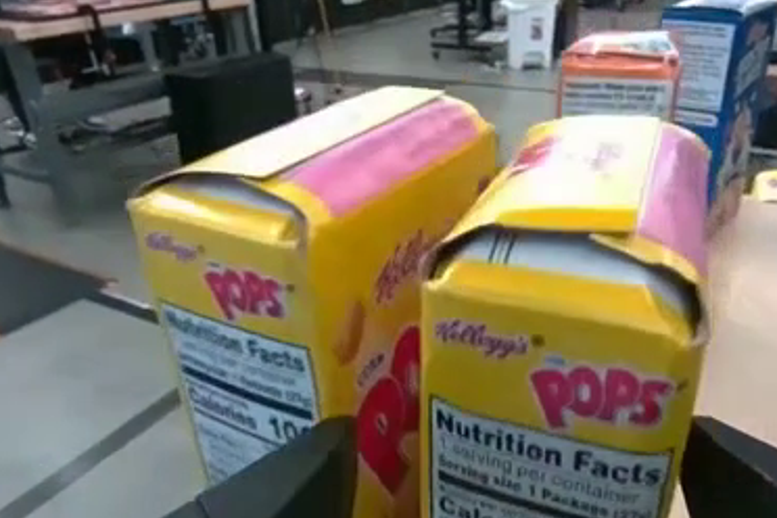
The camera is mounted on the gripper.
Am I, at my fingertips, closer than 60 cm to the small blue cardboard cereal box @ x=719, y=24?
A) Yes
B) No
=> A)
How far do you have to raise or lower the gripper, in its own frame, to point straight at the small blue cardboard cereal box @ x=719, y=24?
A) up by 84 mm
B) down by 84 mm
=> A)
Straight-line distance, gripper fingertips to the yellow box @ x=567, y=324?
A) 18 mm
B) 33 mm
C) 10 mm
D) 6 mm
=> B)
